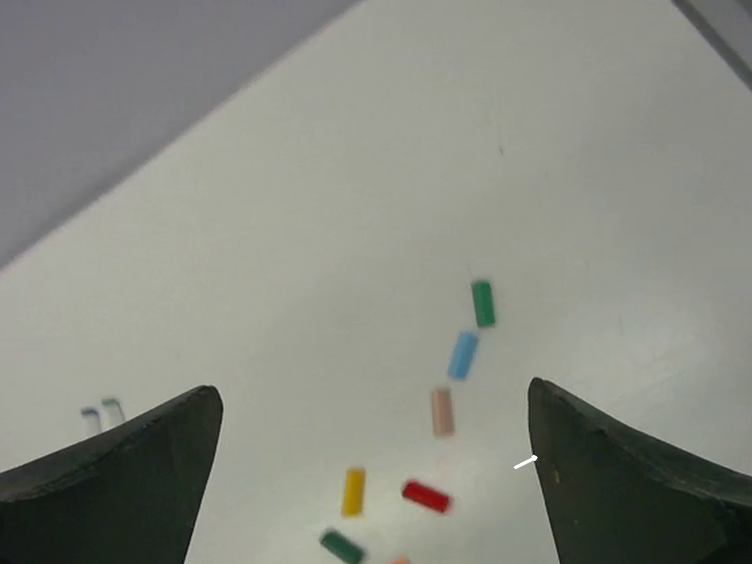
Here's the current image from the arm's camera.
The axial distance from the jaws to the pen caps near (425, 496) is 5 centimeters.
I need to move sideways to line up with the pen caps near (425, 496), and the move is 3 centimeters right.
